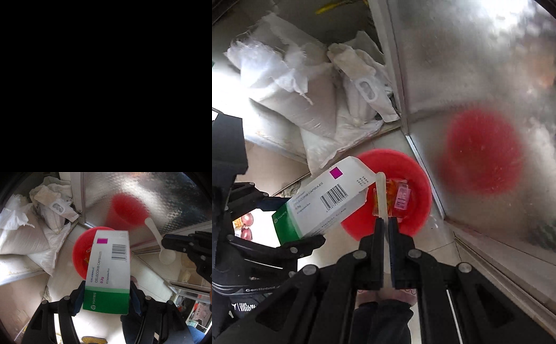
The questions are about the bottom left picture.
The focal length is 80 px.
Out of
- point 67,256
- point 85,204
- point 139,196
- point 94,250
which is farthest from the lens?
point 67,256

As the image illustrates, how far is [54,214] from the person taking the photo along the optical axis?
0.803ft

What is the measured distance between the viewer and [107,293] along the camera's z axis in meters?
0.08

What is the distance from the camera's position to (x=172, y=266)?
1.040 ft

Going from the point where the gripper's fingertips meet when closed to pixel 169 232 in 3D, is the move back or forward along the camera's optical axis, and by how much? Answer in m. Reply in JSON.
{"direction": "forward", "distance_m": 0.039}

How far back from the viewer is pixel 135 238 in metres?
0.33

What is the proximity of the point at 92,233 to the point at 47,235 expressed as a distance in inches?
9.24

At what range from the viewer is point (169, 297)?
70.0 centimetres

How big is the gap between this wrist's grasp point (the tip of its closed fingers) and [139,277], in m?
0.54

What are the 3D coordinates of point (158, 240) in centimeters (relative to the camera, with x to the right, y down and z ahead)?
(7.0, -2.9, 9.4)

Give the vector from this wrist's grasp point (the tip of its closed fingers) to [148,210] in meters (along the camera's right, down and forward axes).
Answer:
(0.104, -0.163, 0.027)

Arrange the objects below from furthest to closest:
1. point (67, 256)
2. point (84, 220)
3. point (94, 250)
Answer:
point (67, 256) > point (84, 220) > point (94, 250)

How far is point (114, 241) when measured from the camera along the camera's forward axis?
11.1cm

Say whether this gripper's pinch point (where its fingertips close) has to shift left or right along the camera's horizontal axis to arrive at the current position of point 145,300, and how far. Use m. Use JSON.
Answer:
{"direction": "right", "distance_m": 0.038}

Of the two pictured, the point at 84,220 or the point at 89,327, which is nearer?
the point at 84,220

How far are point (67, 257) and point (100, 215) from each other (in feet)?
1.14

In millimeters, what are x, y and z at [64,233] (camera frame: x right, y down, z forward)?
(-211, -134, 346)

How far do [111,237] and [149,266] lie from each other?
0.56 meters

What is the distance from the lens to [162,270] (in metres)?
0.46

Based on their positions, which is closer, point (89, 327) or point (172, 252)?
point (172, 252)

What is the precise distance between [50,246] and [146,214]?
41.2 centimetres

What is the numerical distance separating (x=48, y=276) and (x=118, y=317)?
2.074 feet

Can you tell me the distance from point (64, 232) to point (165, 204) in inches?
16.28

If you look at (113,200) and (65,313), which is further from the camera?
(113,200)

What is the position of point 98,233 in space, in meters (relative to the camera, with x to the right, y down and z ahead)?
(-0.014, -0.043, 0.120)

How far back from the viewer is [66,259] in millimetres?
490

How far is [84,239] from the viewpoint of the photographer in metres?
0.29
